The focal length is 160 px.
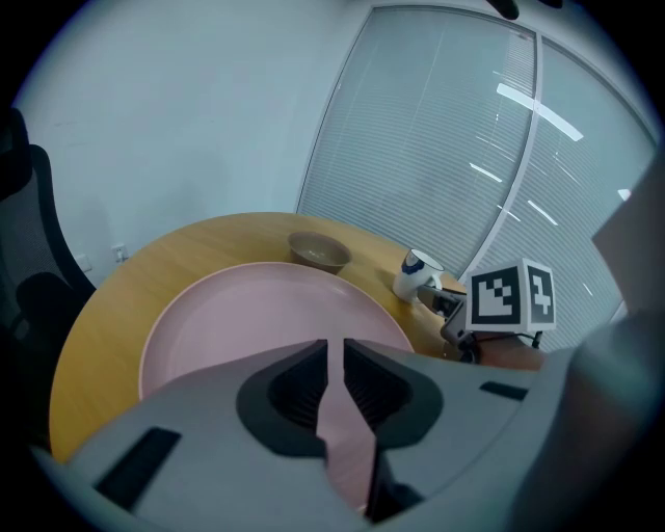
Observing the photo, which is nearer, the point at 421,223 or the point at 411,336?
the point at 411,336

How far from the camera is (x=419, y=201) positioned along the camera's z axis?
63.8 cm

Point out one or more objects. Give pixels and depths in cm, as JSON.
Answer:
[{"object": "plate", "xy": [250, 317], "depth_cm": 15.3}]

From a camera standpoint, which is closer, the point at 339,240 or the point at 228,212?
the point at 339,240

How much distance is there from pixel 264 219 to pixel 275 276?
11.20 inches

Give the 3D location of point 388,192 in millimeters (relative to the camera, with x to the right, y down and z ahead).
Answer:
(268, -361, 707)

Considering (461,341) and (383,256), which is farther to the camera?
(383,256)

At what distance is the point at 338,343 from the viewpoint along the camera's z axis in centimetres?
16.6

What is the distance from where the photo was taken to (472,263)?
54.4 centimetres

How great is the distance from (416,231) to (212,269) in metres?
0.767

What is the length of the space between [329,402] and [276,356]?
0.083 metres

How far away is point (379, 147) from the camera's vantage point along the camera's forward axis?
0.661 meters

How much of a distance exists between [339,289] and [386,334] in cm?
8.7

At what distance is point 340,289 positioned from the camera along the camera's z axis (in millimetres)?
222

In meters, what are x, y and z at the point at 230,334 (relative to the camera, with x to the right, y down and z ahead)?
(-0.100, 0.067, 0.128)

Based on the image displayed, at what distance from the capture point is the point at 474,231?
53.3 centimetres

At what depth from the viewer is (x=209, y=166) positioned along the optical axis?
601 mm

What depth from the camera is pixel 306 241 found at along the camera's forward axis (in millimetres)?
296
